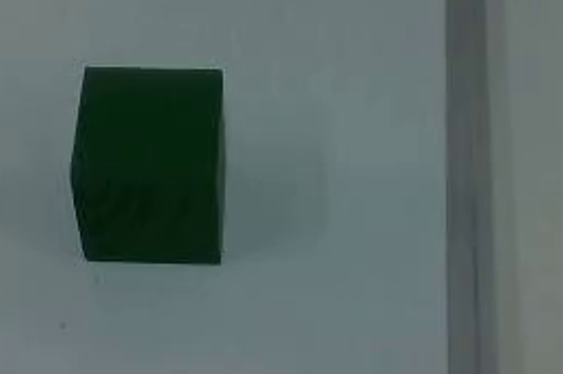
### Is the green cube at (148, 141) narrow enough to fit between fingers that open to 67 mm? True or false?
true

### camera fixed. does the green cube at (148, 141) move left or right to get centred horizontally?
right

